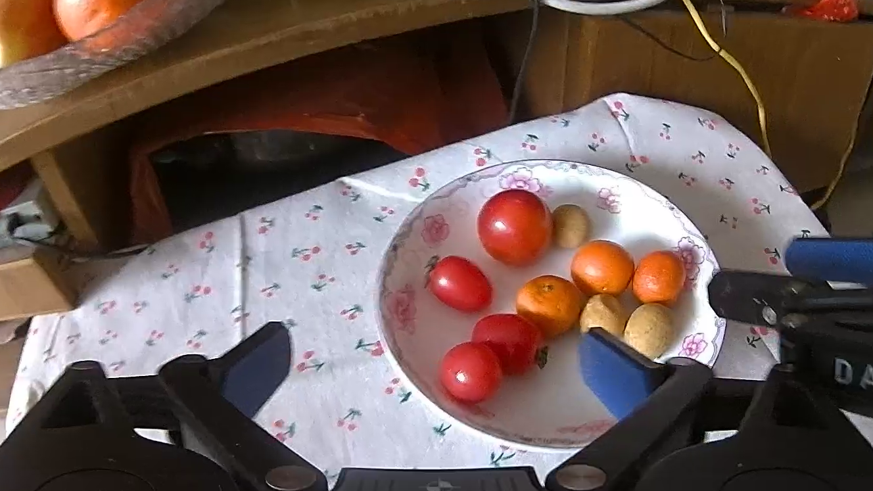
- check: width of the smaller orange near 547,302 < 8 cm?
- yes
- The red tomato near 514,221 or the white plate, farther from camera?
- the red tomato
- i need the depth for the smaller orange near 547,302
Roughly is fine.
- 24 cm
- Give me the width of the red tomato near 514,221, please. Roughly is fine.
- 4 cm
